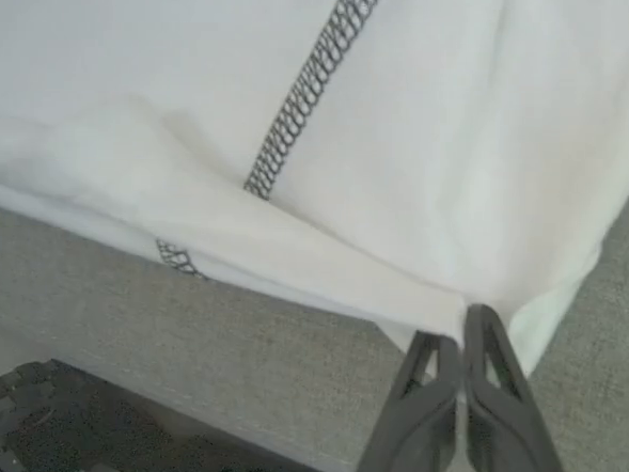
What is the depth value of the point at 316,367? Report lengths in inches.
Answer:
Around 5.7 in.
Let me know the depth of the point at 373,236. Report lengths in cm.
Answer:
I'd say 13.7 cm.
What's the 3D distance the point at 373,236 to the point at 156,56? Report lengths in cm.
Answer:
Around 8.8 cm.
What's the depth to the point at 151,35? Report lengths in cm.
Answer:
The camera is 17.4 cm from the point at 151,35.
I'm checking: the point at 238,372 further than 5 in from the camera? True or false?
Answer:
true
